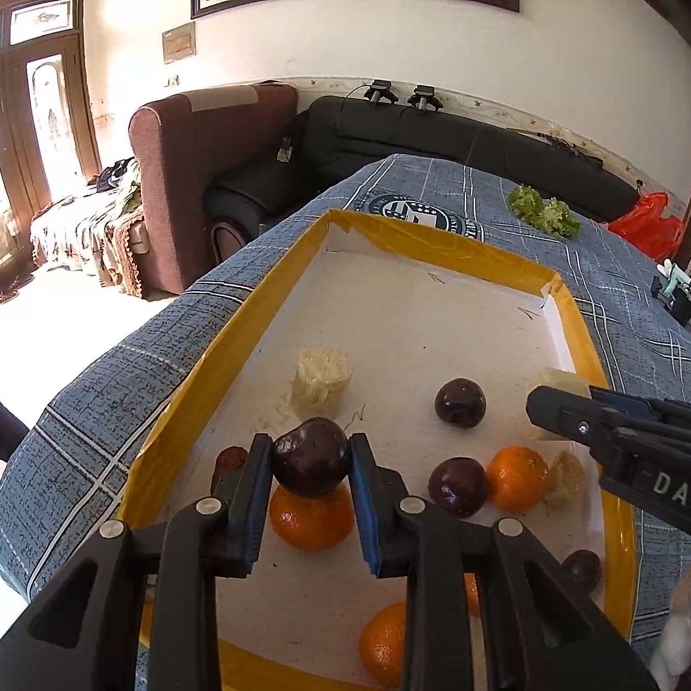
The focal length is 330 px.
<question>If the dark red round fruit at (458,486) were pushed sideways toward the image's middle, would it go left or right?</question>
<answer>left</answer>
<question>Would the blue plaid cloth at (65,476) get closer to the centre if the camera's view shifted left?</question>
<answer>yes</answer>
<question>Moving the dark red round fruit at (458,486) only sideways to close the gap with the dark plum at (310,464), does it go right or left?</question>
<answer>left</answer>
